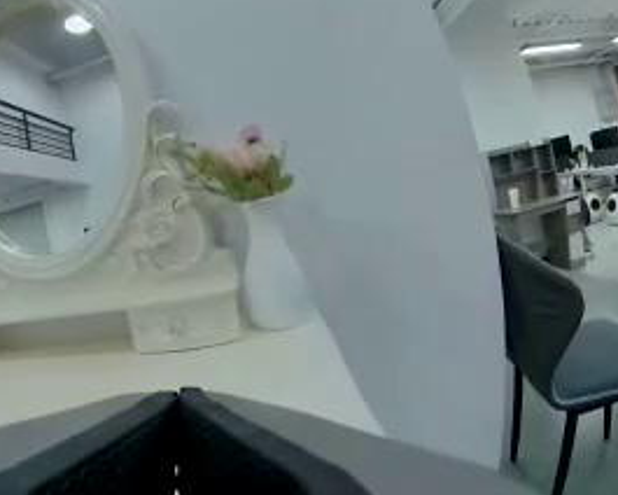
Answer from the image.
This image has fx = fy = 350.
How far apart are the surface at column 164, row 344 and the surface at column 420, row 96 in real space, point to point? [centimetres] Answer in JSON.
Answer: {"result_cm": 64.4}
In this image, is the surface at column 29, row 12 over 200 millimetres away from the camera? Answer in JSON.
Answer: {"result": true}
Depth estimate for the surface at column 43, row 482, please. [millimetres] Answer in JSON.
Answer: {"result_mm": 48}
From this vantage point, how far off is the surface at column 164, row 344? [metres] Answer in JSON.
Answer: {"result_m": 0.483}
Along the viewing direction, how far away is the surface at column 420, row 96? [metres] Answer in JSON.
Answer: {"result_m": 0.682}
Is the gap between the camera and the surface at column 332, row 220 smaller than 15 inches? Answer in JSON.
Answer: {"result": false}
